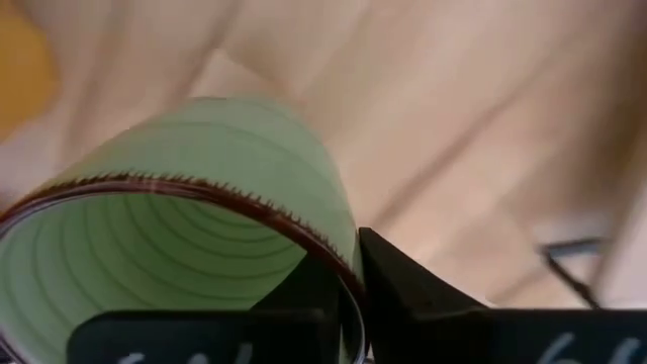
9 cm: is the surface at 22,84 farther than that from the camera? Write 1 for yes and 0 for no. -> 1
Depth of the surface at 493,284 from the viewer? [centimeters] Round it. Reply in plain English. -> It's about 25 cm away.
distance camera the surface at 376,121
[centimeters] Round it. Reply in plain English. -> Around 18 cm.
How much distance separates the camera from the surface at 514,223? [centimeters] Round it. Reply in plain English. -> 22 cm.
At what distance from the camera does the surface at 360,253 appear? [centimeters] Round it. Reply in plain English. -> 9 cm, roughly.
